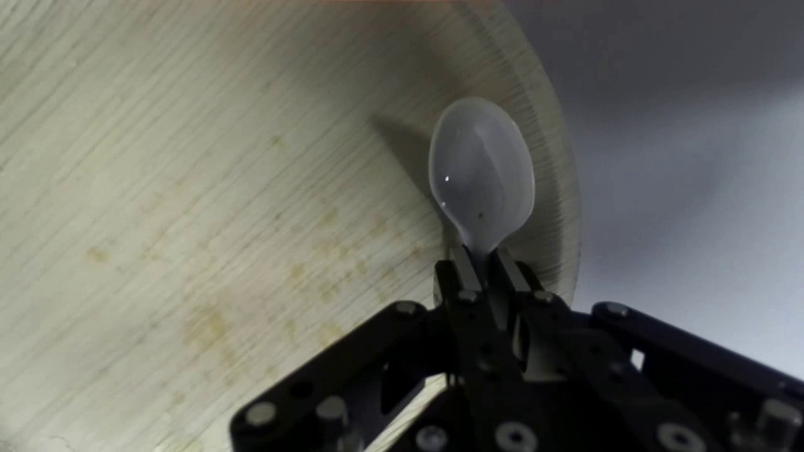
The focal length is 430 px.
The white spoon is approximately 4 centimetres in width.
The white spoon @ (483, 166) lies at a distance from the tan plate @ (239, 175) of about 10 centimetres.
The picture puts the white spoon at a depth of 16 centimetres.
